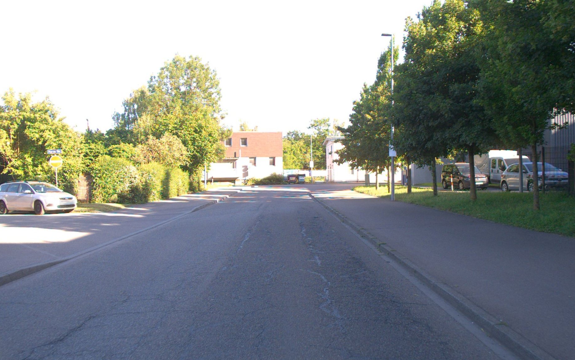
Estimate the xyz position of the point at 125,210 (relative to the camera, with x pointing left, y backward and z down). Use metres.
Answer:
(7.98, -24.82, 1.43)

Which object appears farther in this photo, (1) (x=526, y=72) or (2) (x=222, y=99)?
(2) (x=222, y=99)

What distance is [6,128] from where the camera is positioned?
27996 mm

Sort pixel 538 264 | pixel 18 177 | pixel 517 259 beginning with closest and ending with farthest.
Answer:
pixel 538 264
pixel 517 259
pixel 18 177

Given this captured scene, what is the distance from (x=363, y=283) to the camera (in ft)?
24.5

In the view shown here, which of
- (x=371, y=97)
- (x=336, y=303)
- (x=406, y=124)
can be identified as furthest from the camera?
(x=371, y=97)

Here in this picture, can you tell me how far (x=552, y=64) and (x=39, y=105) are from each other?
26.2m

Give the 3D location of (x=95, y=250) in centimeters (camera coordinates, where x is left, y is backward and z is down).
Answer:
(449, -1180, 156)

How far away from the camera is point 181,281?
7.72m

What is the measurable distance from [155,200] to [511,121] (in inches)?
891

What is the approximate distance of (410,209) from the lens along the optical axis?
20.2 m

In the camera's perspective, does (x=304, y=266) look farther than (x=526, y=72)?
No

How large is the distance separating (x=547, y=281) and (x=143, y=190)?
25.3m

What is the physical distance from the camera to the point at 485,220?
14.7 metres

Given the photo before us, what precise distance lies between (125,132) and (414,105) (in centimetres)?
4817

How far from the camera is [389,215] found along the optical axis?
17.8m

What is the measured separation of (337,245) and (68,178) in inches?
795

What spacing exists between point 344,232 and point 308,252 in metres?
3.82

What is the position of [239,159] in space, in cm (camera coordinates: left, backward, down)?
(721, -7543, -297)

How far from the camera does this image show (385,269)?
847cm

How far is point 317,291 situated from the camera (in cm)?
694

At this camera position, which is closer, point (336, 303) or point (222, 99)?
point (336, 303)

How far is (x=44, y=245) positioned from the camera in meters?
12.6
